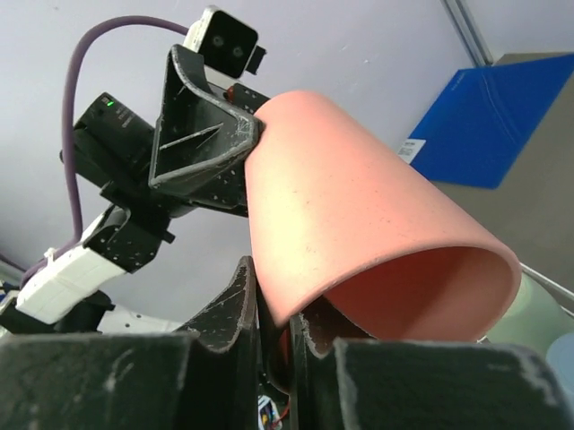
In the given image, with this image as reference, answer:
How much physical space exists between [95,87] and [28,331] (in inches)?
16.42

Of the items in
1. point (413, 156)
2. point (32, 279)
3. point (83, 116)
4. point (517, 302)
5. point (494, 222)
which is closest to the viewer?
point (83, 116)

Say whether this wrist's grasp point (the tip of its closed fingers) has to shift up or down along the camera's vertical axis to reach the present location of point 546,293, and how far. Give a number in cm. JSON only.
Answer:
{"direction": "down", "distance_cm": 4.9}

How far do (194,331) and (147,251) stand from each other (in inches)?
11.32

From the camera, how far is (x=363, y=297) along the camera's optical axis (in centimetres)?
15.3

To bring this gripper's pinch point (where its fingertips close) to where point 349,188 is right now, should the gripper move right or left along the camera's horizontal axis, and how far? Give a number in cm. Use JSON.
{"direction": "right", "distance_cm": 2.3}

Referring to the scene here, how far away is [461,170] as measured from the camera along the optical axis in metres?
0.639

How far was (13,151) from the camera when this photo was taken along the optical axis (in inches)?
24.45

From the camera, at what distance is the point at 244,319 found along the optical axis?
84 millimetres

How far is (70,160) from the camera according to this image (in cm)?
27.8

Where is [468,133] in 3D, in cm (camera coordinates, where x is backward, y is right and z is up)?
(-68.3, 35.6, 16.5)

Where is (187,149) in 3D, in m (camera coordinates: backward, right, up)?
(-0.204, -0.058, 0.040)

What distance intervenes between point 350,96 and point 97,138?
0.610 metres

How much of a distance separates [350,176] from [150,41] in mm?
638

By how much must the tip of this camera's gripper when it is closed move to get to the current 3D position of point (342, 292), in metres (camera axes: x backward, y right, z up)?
(-0.005, 0.028, -0.013)

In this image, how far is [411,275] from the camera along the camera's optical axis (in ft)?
0.482

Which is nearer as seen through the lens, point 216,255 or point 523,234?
point 523,234

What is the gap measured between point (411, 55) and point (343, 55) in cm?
16.3

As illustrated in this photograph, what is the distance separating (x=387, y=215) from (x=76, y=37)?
686 mm

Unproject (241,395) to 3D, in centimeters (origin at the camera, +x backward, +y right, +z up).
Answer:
(-5.6, -0.7, -2.9)

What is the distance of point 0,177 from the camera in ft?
2.069

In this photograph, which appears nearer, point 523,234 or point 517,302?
point 517,302

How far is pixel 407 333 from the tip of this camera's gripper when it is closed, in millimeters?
59

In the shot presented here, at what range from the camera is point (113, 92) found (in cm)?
62.8

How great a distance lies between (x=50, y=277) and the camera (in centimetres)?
39.3

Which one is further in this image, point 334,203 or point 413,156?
point 413,156

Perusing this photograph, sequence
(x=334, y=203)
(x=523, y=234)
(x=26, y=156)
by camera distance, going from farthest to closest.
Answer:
(x=26, y=156) → (x=523, y=234) → (x=334, y=203)
